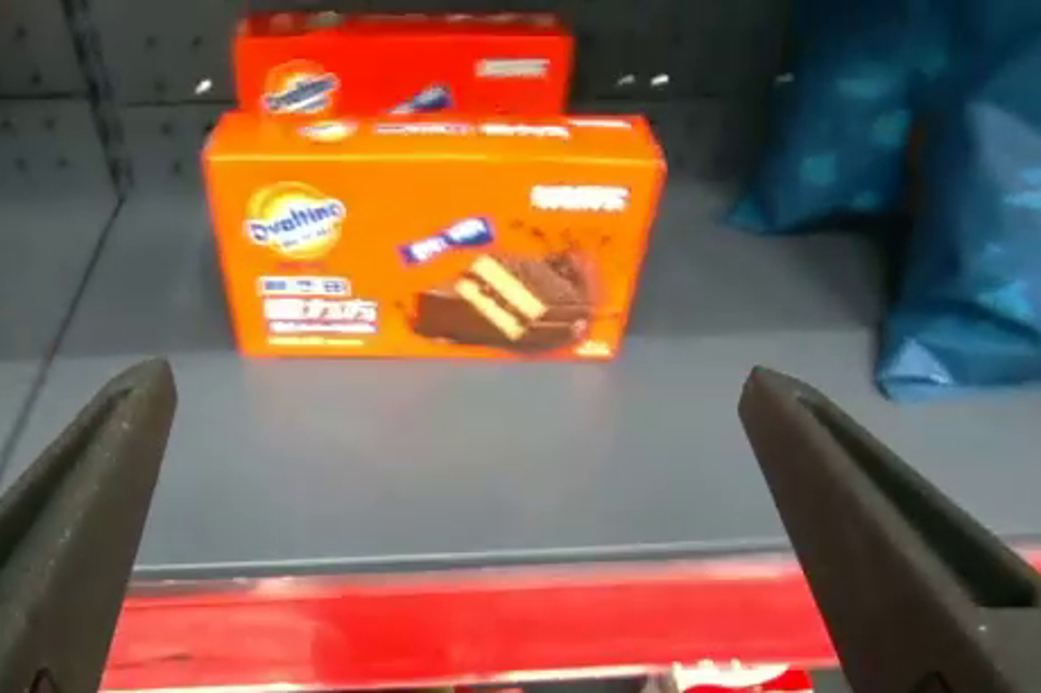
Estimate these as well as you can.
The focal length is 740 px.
I'd like to know the width of the orange boxes. Answer in meters. Answer in a sentence.
Measured across, the orange boxes comes to 0.102 m.
how long is the orange boxes
Answer in meters. Answer in a sentence.
The maximum extent of the orange boxes is roughly 0.172 m.
